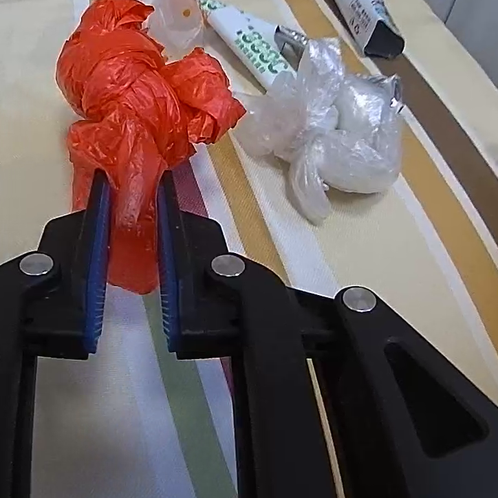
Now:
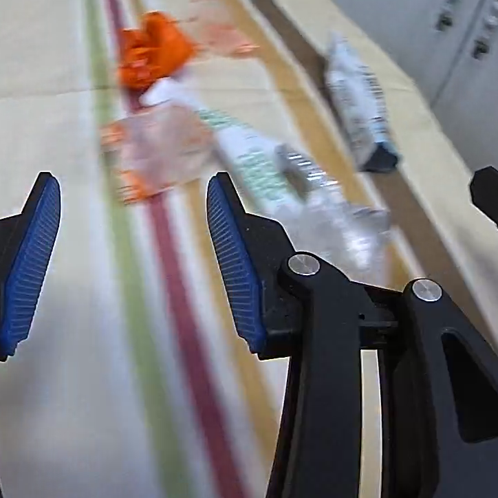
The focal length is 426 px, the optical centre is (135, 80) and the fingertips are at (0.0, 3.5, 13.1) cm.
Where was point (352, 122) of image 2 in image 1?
[350, 9]
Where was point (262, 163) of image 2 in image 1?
[260, 40]
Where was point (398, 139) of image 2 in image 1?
[400, 28]
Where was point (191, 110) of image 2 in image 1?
out of view
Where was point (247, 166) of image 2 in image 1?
[246, 40]
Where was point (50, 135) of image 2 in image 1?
[45, 30]
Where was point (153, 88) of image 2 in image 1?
out of view
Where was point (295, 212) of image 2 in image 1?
[296, 79]
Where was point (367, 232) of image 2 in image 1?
[374, 93]
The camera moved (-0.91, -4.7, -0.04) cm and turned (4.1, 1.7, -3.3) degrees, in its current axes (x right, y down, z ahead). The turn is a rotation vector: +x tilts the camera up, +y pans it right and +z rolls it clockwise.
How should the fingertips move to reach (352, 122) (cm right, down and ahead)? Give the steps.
Match in image 1: (350, 9)
Lens distortion: too large to triangulate
Estimated depth ~ 24.8 cm
Right of the camera ~ 14.0 cm
Down from the camera ~ 2.7 cm
Offset = (right, down, depth) - fingertips = (14.0, 2.7, 24.8) - (0.0, 3.5, 13.1) = (14.0, -0.8, 11.7) cm
Between the fingers? no
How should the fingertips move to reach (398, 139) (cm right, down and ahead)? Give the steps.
Match in image 1: (400, 28)
Lens distortion: too large to triangulate
Estimated depth ~ 25.7 cm
Right of the camera ~ 18.6 cm
Down from the camera ~ 4.1 cm
Offset = (right, down, depth) - fingertips = (18.6, 4.1, 25.7) - (0.0, 3.5, 13.1) = (18.6, 0.6, 12.6) cm
Between the fingers? no
